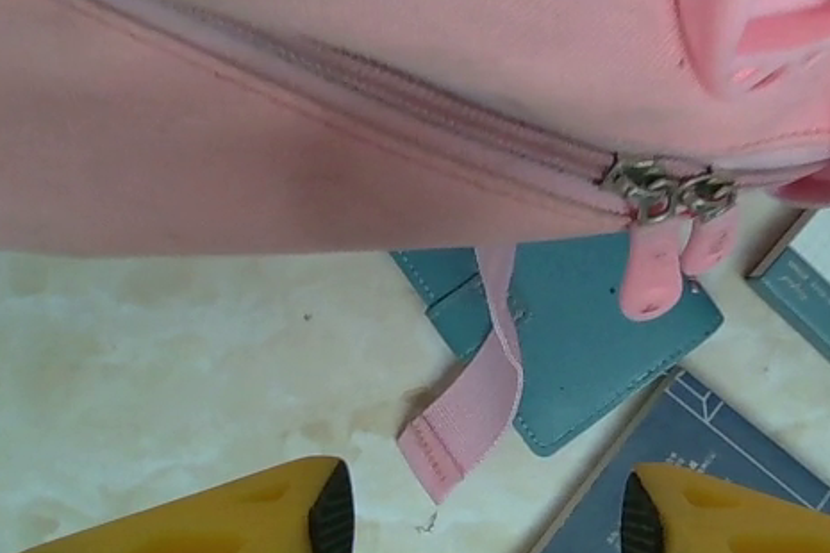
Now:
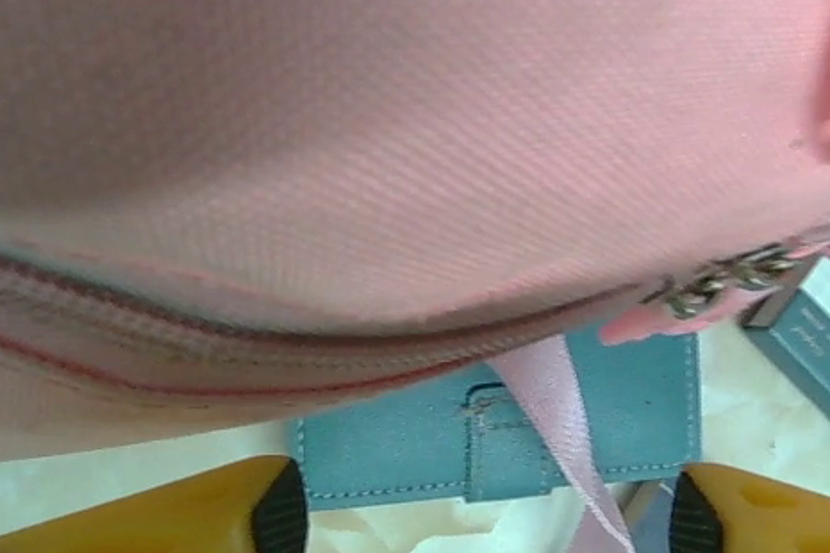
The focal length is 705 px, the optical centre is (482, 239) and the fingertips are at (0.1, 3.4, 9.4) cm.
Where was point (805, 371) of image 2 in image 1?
[792, 313]
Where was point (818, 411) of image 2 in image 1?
[806, 343]
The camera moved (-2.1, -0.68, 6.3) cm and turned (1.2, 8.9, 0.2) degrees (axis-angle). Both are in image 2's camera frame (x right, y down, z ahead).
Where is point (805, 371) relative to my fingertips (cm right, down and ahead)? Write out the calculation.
Same point in image 1: (792, 313)
Lens distortion: small
Corrected for the turn = (792, 313) rotated by (-1.2, -8.9, -0.2) degrees = (670, 323)
Parallax in x = 670 - 805 = -135 px
Pixels from centre = 670 - 482 = 188 px
Depth = (focal length * move right - pixels from centre * move ahead) / parallax = (705 * (-2.1) - 188 * 6.3) / (-135) = (-1480.5 - 1184.4) / (-135) = -2664.9 / (-135) = 19.7 cm
Right of the camera = (x - centre x) * depth / focal length = (805 - 482) * 19.7 / 705 = 9.0 cm
Down from the camera = (y - centre y) * depth / focal length = (371 - 239) * 19.7 / 705 = 3.7 cm
Offset = (right, down, depth) - fingertips = (9.0, 3.7, 19.7) - (0.1, 3.4, 9.4) = (8.9, 0.3, 10.3) cm
Between the fingers? no
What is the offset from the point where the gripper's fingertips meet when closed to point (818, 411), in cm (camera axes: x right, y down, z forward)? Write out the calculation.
Same point in image 1: (806, 343)
Lens distortion: small
Corrected for the turn = (806, 343) rotated by (-1.2, -8.9, -0.2) degrees = (682, 351)
Parallax in x = 682 - 818 = -136 px
Pixels from centre = 682 - 482 = 200 px
Depth = (focal length * move right - pixels from centre * move ahead) / parallax = (705 * (-2.1) - 200 * 6.3) / (-136) = (-1480.5 - 1260) / (-136) = -2740.5 / (-136) = 20.2 cm
Right of the camera = (x - centre x) * depth / focal length = (818 - 482) * 20.2 / 705 = 9.6 cm
Down from the camera = (y - centre y) * depth / focal length = (411 - 239) * 20.2 / 705 = 4.9 cm
Offset = (right, down, depth) - fingertips = (9.6, 4.9, 20.2) - (0.1, 3.4, 9.4) = (9.5, 1.5, 10.8) cm
Between the fingers? no
